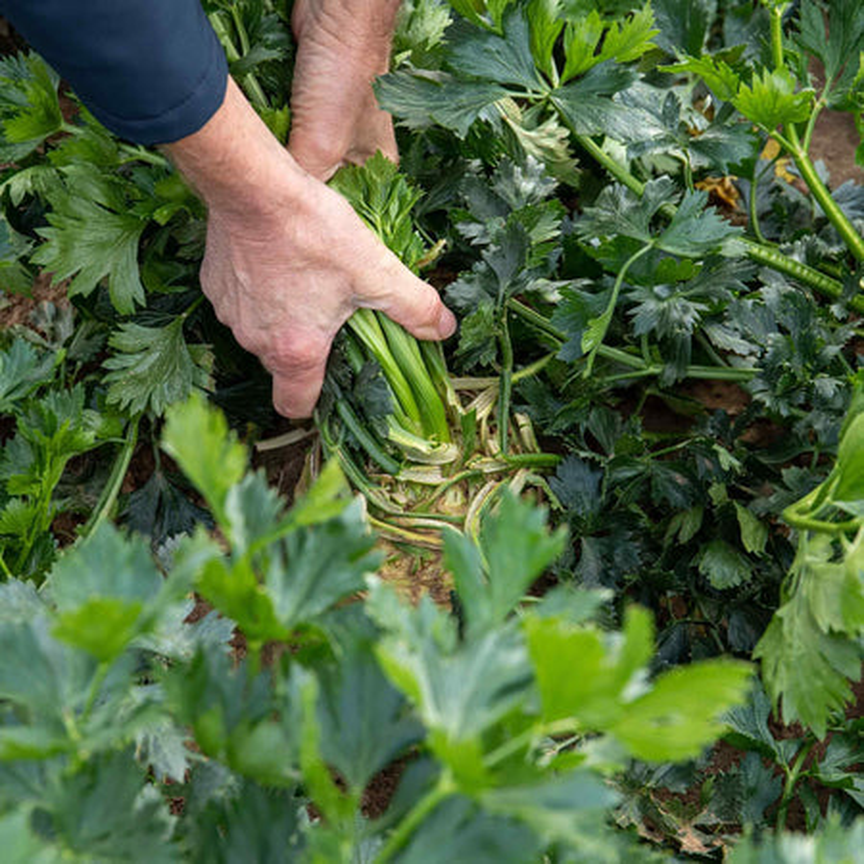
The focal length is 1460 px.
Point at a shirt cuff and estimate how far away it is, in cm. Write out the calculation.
Pixel: (177, 112)
Edge pixels: (121, 137), (227, 79)
Apparent size = √((227 - 121)² + (137 - 79)²) = 121 px
Actual size ≈ 7.1 cm
Depth = focal length × actual size / apparent size = 1460 × 7.1 / 121 = 85.7 cm
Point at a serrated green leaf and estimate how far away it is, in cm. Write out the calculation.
Pixel: (448, 671)
Edge pixels: (369, 600), (500, 717)
Apparent size = √((500 - 369)² + (717 - 600)²) = 176 px
Actual size ≈ 7.2 cm
Depth = focal length × actual size / apparent size = 1460 × 7.2 / 176 = 59.7 cm
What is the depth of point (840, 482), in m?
0.761
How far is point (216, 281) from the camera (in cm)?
99.2
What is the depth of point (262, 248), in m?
0.943
